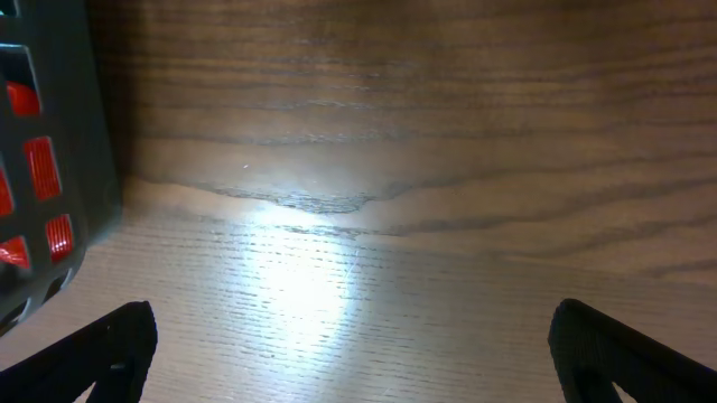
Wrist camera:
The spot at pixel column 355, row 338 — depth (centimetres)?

22.0

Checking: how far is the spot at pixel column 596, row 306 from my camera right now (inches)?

7.5

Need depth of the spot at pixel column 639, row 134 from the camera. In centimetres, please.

16.1

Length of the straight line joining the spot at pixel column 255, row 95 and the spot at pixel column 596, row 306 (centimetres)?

20.8

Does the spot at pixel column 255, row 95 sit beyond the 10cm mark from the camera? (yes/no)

yes

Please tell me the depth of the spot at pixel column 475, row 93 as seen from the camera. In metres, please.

0.166

